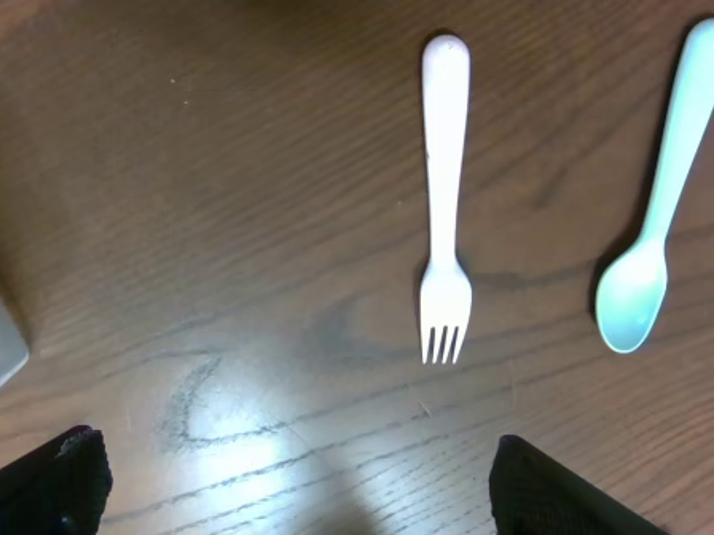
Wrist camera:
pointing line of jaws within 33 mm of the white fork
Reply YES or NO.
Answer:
NO
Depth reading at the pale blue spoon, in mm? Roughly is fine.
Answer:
about 246 mm
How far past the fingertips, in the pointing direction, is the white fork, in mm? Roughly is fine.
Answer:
about 174 mm
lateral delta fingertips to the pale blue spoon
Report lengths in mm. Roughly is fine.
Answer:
177 mm to the right
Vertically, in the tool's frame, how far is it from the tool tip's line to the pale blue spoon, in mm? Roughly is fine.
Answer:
5 mm up
